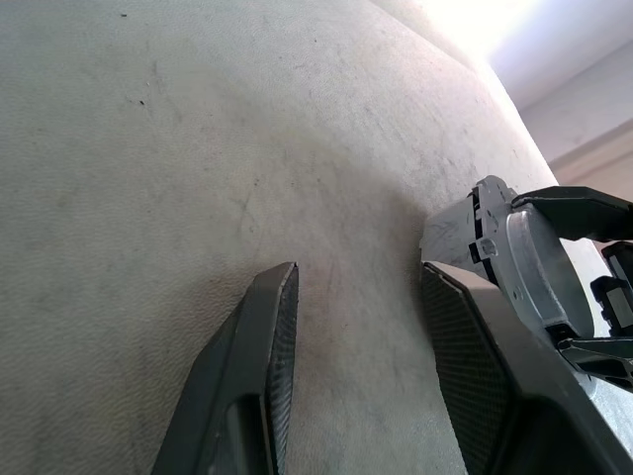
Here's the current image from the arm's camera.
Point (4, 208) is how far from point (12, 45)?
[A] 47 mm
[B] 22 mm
[A]
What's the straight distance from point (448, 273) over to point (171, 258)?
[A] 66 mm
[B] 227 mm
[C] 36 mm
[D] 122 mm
[A]
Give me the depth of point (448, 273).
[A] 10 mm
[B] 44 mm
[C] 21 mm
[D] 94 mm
[D]
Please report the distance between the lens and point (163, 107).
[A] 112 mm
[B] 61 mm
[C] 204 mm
[A]
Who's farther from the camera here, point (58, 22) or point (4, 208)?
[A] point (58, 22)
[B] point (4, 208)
[A]
